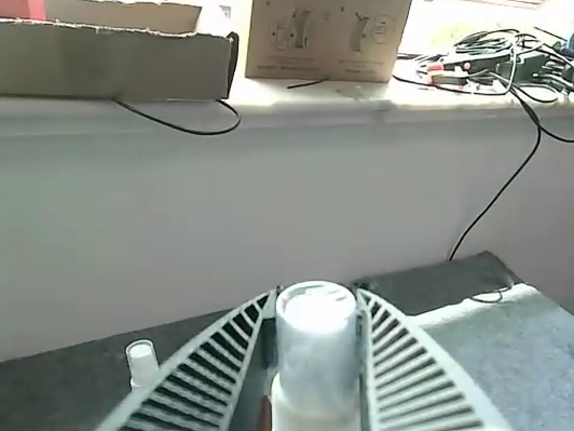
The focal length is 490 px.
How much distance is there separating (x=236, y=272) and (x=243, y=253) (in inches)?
1.05

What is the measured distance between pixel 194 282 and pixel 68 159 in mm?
192

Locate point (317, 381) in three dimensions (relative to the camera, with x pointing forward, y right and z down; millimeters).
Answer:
(120, 8, 41)

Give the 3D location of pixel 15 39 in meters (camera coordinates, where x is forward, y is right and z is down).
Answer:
(0.323, -0.175, -0.113)

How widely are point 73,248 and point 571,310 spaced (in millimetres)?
1030

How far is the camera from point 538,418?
0.496 m

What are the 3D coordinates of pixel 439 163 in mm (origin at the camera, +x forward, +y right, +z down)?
(634, 199, -68)

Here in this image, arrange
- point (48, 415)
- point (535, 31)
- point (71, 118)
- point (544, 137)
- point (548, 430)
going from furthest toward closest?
1. point (535, 31)
2. point (544, 137)
3. point (548, 430)
4. point (48, 415)
5. point (71, 118)

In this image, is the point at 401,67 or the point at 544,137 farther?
the point at 544,137

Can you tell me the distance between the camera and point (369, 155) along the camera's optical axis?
57.0 cm

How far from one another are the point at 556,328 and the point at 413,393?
0.646 m

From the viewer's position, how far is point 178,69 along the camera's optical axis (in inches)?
14.48

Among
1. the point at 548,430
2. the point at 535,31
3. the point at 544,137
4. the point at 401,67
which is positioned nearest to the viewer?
the point at 548,430

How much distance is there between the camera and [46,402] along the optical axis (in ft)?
1.463

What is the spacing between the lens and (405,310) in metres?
0.627

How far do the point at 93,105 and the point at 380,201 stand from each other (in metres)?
0.368

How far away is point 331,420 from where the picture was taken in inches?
4.83

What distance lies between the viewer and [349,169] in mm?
566

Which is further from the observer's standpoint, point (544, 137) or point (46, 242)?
point (544, 137)

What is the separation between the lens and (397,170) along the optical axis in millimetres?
605

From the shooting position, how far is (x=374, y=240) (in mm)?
652

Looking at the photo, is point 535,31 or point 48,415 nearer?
point 48,415

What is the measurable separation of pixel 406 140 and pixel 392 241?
15.1cm
